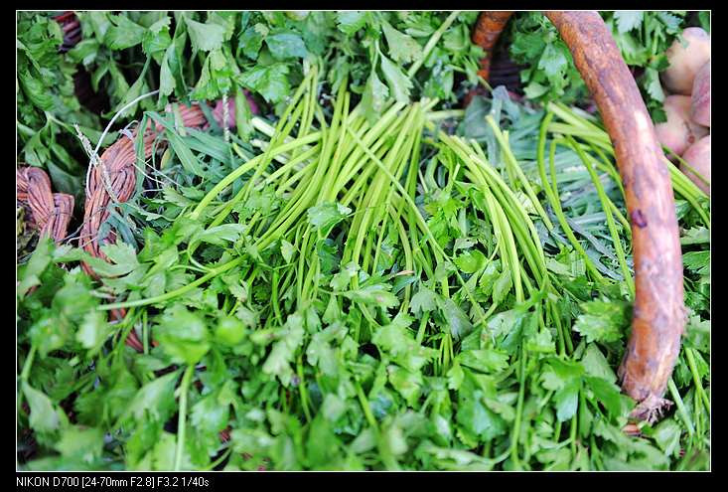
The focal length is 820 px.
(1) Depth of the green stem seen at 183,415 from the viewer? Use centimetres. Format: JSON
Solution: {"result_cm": 54}
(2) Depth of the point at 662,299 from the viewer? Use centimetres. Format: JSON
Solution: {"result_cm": 55}
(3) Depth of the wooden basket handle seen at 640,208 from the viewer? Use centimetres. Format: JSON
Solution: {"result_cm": 56}
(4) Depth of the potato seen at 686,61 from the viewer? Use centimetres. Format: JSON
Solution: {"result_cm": 86}
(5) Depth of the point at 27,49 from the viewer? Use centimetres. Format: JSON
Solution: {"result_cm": 74}
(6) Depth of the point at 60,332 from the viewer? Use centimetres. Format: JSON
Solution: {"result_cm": 54}
